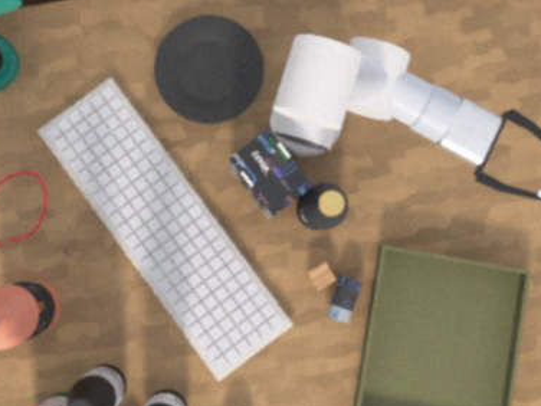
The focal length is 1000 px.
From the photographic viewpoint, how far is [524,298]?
1390mm

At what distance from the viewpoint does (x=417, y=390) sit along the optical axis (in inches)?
55.59

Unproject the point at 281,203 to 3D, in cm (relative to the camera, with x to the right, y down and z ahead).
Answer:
(1.3, 0.1, 123.3)

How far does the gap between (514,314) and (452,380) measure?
127 mm

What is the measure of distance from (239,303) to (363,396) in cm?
21.6

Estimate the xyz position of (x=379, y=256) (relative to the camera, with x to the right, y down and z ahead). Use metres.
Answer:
(0.151, 0.075, 1.399)

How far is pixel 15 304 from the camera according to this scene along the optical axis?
3.919ft

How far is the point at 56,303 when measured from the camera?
138.1 cm

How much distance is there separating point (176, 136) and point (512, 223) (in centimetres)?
49.5

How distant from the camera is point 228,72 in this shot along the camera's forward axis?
1.420m

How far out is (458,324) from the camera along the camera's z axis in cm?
141.7

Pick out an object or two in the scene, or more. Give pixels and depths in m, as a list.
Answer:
- keyboard (166, 228): 1.399 m

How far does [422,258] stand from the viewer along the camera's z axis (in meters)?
1.419

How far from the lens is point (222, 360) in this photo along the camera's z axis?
1.392 m
